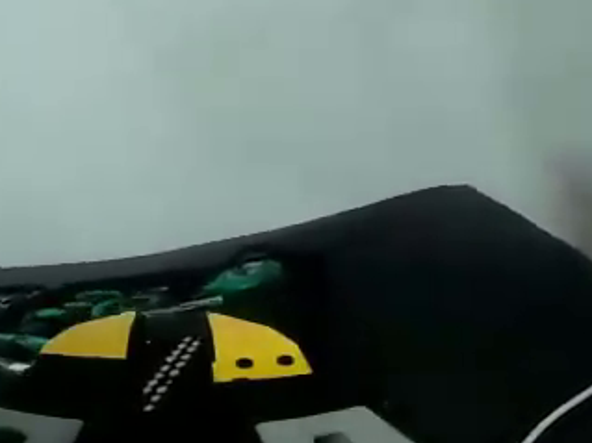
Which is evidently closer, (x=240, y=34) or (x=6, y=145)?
(x=240, y=34)

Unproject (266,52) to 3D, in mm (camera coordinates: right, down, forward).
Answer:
(-37, -252, 553)

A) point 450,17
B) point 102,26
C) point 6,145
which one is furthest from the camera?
point 6,145

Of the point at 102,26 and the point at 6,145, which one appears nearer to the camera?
the point at 102,26

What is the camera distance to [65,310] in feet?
0.98

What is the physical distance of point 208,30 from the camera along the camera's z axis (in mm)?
553

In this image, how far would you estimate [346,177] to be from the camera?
58.8 centimetres

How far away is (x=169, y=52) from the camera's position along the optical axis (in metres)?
0.57

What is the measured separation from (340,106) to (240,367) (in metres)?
0.52

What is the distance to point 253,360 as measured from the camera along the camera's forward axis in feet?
0.30

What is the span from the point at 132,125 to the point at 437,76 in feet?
1.65

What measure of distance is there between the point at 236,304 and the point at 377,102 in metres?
0.40

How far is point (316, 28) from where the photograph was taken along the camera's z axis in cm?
53.4

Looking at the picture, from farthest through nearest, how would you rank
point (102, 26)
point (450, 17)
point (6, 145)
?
1. point (6, 145)
2. point (102, 26)
3. point (450, 17)

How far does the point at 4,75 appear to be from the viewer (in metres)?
0.62

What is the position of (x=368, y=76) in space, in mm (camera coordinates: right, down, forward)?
(114, -203, 544)

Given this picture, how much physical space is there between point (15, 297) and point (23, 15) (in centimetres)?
62.1

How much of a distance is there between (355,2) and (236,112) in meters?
0.25

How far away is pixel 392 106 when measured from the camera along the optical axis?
551 millimetres

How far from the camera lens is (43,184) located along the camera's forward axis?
2.201 feet

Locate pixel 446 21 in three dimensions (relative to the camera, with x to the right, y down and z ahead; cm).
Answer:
(24.4, -27.2, 50.3)

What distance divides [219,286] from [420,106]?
0.41 metres

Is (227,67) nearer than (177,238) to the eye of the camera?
Yes
